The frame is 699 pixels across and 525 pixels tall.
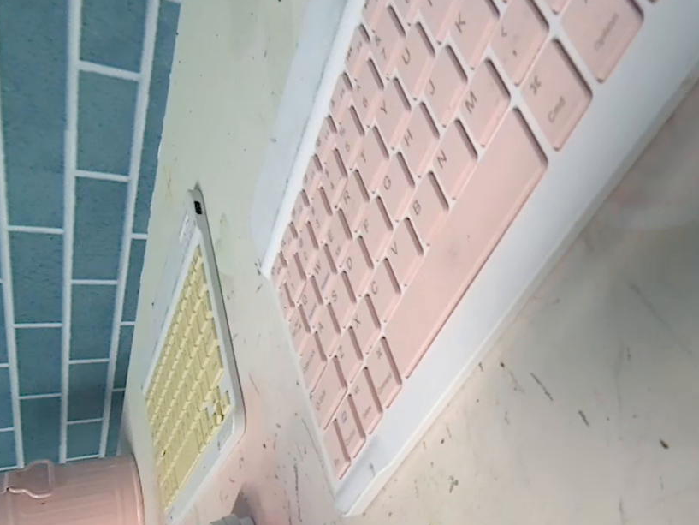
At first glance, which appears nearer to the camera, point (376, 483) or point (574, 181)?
point (574, 181)

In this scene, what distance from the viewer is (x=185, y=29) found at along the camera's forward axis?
1.438 feet

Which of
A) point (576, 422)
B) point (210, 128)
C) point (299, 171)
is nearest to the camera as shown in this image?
point (576, 422)

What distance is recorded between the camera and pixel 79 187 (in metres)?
0.571

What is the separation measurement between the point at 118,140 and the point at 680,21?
0.498 metres

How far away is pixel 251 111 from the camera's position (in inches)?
13.13

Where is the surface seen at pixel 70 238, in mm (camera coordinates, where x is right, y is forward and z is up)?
(-223, 607, 10)

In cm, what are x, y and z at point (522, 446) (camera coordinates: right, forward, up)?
(4.4, 14.2, -4.5)

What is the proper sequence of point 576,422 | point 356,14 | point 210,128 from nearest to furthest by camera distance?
point 576,422 < point 356,14 < point 210,128

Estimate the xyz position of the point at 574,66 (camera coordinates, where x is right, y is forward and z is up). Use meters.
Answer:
(0.050, 0.129, 0.041)

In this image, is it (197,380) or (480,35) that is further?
(197,380)

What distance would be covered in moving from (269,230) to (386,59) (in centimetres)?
11.5

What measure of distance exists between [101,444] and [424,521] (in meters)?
0.776

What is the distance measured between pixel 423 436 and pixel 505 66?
10.7 centimetres

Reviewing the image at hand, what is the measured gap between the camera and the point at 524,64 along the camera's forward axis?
5.62 inches

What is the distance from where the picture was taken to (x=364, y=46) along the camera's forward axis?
0.217 metres

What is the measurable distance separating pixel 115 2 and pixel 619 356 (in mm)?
442

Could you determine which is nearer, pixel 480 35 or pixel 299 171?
pixel 480 35

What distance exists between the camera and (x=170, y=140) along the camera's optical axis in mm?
488

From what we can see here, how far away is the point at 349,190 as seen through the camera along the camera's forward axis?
224 millimetres

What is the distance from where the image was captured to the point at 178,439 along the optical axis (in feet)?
1.587

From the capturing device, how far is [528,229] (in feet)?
0.459

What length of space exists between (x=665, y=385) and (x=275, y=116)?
0.777 feet
